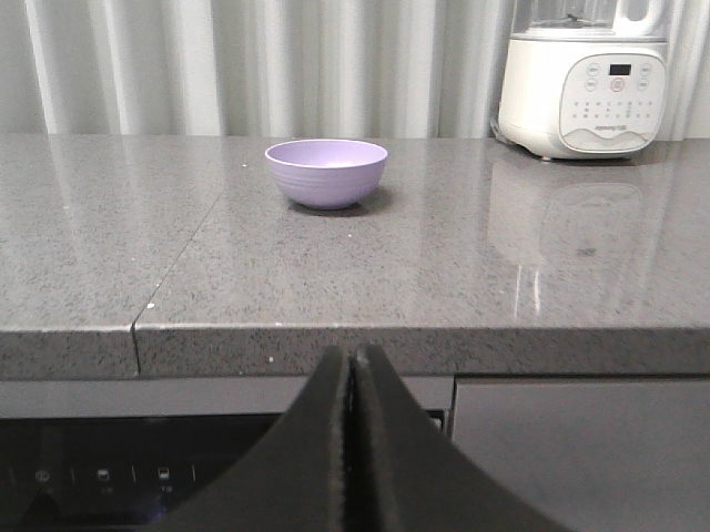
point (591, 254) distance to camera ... 0.491 m
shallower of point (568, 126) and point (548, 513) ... point (548, 513)
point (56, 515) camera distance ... 0.450 m
